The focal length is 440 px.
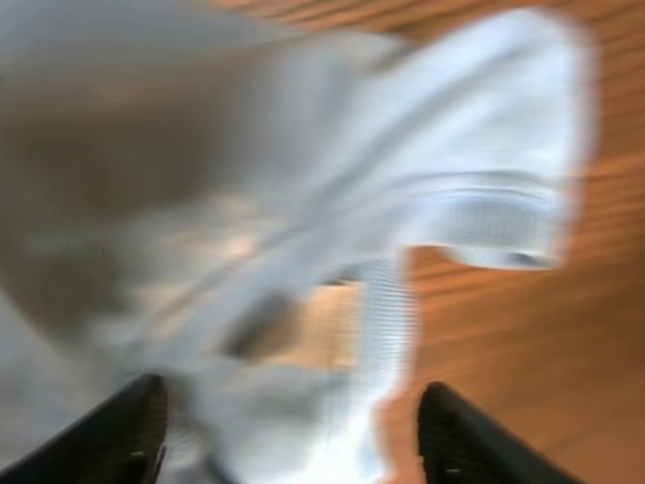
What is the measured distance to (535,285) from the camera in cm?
22.8

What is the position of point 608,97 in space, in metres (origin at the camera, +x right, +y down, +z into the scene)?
(0.128, -0.065, 0.202)

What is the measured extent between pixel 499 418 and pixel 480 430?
0.690ft

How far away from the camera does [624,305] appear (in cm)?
25.3

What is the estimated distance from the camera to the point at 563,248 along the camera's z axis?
22.5 centimetres

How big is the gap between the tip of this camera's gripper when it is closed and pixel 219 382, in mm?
42

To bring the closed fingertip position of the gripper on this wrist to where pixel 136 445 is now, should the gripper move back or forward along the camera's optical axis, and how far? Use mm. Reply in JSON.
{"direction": "back", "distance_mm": 17}

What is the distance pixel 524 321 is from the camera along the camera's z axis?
0.234 m

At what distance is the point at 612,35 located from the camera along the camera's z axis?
0.631 feet

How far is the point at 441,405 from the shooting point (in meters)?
0.085

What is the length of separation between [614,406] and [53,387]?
313mm

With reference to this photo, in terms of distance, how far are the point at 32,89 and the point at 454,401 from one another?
0.140 m

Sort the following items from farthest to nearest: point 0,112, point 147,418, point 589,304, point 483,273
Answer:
point 589,304 → point 483,273 → point 0,112 → point 147,418

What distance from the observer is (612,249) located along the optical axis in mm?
236

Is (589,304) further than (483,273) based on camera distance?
Yes

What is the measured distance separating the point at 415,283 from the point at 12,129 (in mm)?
166

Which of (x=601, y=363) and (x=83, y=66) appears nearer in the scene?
(x=83, y=66)

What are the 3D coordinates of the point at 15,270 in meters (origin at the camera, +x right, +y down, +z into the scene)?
(-0.096, 0.009, 0.129)

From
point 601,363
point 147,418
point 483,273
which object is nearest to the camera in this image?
point 147,418

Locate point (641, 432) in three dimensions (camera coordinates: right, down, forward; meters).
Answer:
(0.212, 0.126, 0.301)

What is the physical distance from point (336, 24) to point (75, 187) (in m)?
0.104

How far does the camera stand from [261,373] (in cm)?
13.1

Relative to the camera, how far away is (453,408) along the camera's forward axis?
80 millimetres

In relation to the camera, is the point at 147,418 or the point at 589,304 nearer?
the point at 147,418

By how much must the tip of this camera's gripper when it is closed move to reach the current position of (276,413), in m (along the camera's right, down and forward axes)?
(-0.008, 0.020, 0.042)

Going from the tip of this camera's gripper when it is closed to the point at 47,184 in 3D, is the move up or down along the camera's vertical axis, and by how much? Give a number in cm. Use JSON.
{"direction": "up", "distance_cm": 5.1}

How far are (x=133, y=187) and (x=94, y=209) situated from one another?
14 millimetres
